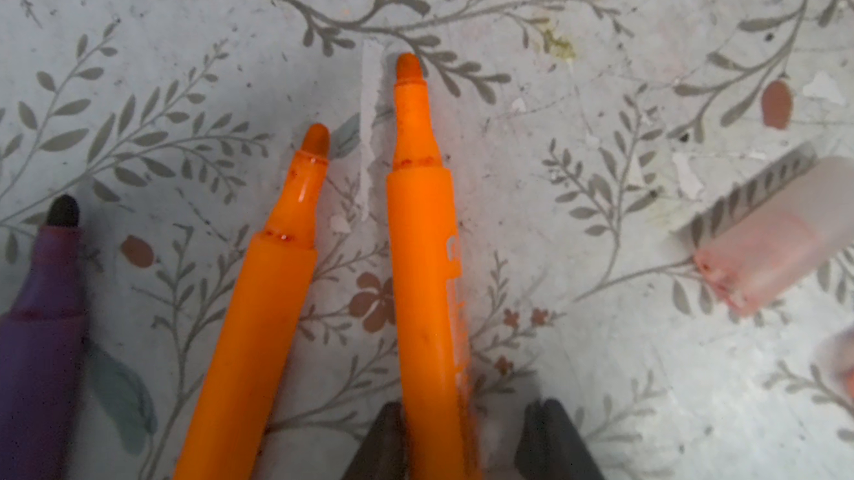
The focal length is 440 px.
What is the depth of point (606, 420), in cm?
9.7
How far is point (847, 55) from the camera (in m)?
0.10
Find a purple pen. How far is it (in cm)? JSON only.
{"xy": [24, 413], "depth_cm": 9.6}
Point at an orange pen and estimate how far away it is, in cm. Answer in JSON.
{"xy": [214, 467], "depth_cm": 9.1}
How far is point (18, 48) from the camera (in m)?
0.12
